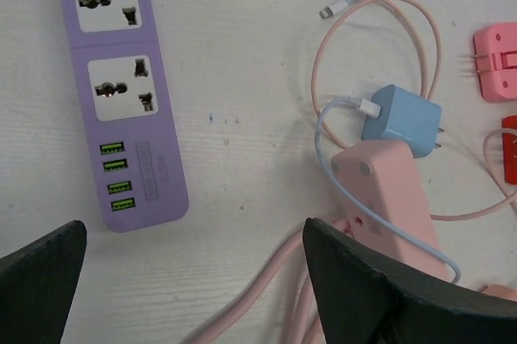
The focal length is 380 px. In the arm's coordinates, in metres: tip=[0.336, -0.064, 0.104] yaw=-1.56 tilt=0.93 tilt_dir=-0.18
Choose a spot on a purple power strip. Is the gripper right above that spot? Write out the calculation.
Purple power strip: at (136, 162)
Going straight down, the gripper lands at: (171, 214)
Gap right in the picture ≈ -0.019 m
Gap up in the picture ≈ 0.028 m
Picture right, in the arm's axes = (cos(yaw), sin(yaw)) = (cos(-1.56), sin(-1.56)) = (0.011, -1.000)
Picture up, in the arm's axes = (-sin(yaw), cos(yaw)) = (1.000, 0.011)
Move = gap right * picture right + gap up * picture up = -0.019 * (0.011, -1.000) + 0.028 * (1.000, 0.011) = (0.028, 0.019) m
New position = tip + move = (0.336, -0.064) + (0.028, 0.019) = (0.364, -0.045) m
Distance to move = sqrt(0.028^2 + 0.019^2) = 0.034 m
Lined up (within 0.02 m)? 0.034 >= 0.02, so no
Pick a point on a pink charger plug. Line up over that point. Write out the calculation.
Pink charger plug: at (377, 170)
Going straight down, the gripper lands at: (171, 214)
Gap right in the picture ≈ 0.107 m
Gap up in the picture ≈ 0.025 m
Picture right, in the arm's axes = (cos(yaw), sin(yaw)) = (cos(-1.56), sin(-1.56)) = (0.011, -1.000)
Picture up, in the arm's axes = (-sin(yaw), cos(yaw)) = (1.000, 0.011)
Move = gap right * picture right + gap up * picture up = 0.107 * (0.011, -1.000) + 0.025 * (1.000, 0.011) = (0.026, -0.107) m
New position = tip + move = (0.336, -0.064) + (0.026, -0.107) = (0.362, -0.171) m
Distance to move = sqrt(0.026^2 + (-0.107)^2) = 0.110 m
Already lined up (within 0.02 m)? 0.110 >= 0.02, so no
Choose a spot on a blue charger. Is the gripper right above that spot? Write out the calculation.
Blue charger: at (409, 117)
Going straight down, the gripper lands at: (171, 214)
Gap right in the picture ≈ 0.168 m
Gap up in the picture ≈ 0.065 m
Picture right, in the arm's axes = (cos(yaw), sin(yaw)) = (cos(-1.56), sin(-1.56)) = (0.011, -1.000)
Picture up, in the arm's axes = (-sin(yaw), cos(yaw)) = (1.000, 0.011)
Move = gap right * picture right + gap up * picture up = 0.168 * (0.011, -1.000) + 0.065 * (1.000, 0.011) = (0.067, -0.167) m
New position = tip + move = (0.336, -0.064) + (0.067, -0.167) = (0.403, -0.231) m
Distance to move = sqrt(0.067^2 + (-0.167)^2) = 0.180 m
Lined up (within 0.02 m)? 0.180 >= 0.02, so no
